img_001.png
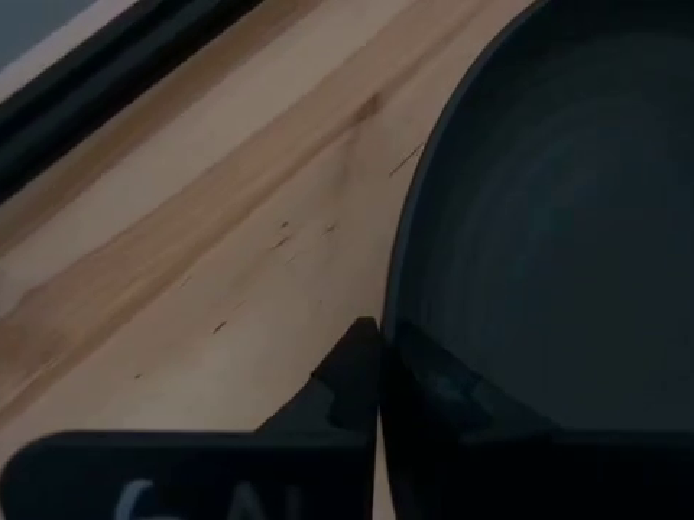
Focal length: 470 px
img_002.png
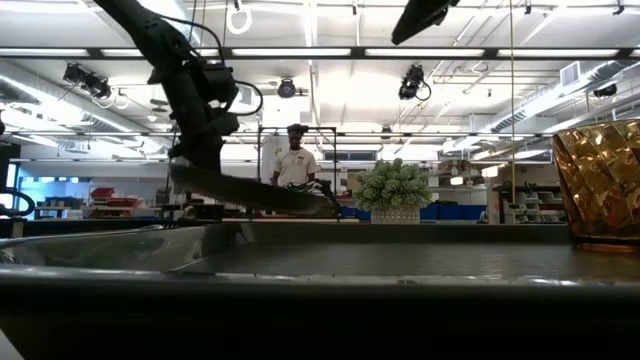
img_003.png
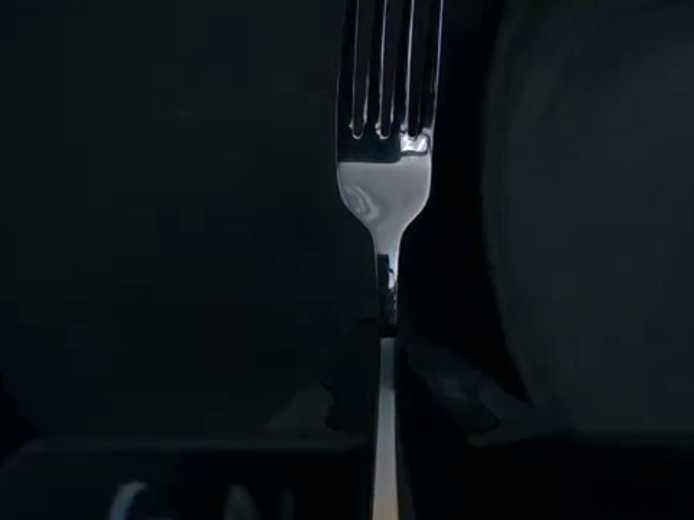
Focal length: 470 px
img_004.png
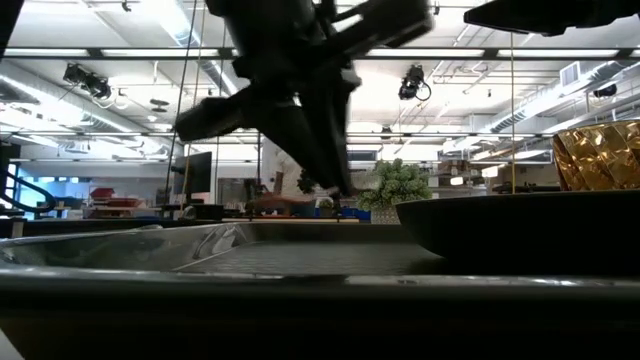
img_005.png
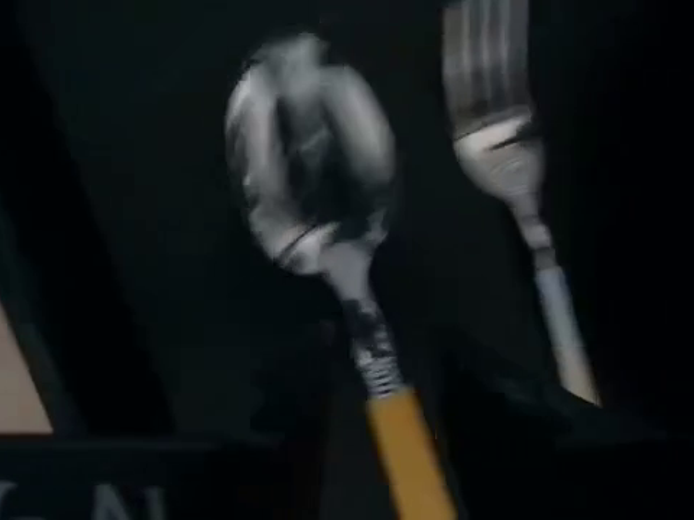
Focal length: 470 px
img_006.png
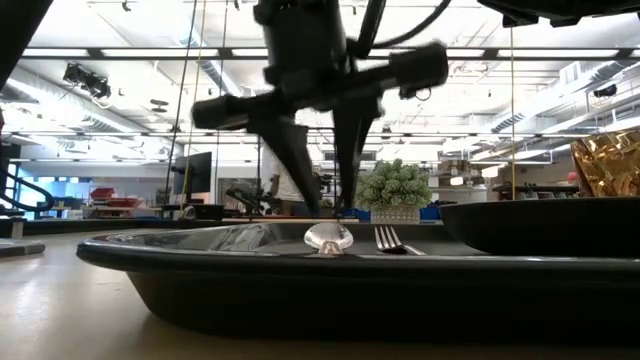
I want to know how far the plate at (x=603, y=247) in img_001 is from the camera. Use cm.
13.9 centimeters

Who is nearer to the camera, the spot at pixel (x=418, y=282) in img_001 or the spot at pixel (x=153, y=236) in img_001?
the spot at pixel (x=418, y=282) in img_001

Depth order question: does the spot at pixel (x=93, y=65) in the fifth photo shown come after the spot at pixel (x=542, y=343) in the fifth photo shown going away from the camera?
no

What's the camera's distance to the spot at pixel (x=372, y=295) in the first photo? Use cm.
19.2 centimeters

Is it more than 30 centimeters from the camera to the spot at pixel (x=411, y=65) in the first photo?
no

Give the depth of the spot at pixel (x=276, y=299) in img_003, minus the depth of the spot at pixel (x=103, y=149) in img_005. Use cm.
2.8 centimeters

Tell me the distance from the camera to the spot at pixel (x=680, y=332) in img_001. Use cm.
14.0 centimeters

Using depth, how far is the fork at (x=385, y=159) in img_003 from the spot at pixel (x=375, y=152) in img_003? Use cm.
0.3 centimeters

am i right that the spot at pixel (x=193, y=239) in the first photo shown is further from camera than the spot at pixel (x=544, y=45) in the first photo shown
yes

